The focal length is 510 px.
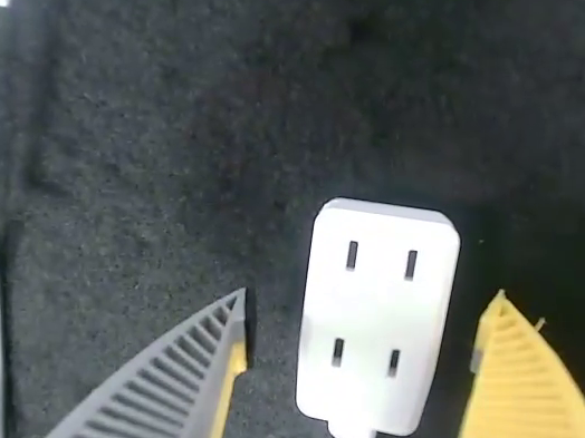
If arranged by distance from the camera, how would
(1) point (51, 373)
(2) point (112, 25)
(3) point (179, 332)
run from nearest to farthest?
(3) point (179, 332) < (2) point (112, 25) < (1) point (51, 373)

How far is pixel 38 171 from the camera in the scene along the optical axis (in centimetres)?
14.1

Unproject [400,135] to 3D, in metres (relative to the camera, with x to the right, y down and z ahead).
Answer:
(0.025, -0.020, 0.121)

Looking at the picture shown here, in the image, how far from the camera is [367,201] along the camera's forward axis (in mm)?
125

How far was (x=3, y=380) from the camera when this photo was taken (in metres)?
0.154

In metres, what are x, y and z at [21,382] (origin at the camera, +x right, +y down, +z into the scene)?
(-0.083, 0.050, 0.154)

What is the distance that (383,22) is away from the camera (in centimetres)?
11.8

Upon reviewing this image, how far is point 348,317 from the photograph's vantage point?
112 mm

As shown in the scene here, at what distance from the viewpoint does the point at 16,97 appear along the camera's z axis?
0.139m

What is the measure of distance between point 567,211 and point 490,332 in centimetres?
3.3

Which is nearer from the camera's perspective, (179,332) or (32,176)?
(179,332)

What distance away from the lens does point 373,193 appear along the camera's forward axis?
12.4 cm

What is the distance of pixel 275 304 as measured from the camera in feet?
0.438

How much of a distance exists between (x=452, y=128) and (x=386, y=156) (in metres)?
0.016

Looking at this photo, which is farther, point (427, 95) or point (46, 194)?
point (46, 194)

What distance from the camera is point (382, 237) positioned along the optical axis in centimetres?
10.9

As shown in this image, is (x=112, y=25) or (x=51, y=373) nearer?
(x=112, y=25)

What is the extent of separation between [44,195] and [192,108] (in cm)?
5.1

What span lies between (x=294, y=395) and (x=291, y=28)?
0.094 metres

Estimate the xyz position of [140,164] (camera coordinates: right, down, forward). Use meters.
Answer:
(-0.041, -0.015, 0.135)

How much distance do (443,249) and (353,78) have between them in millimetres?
45

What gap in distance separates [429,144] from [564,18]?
0.123 feet

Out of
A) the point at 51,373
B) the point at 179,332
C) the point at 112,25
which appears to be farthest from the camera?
the point at 51,373
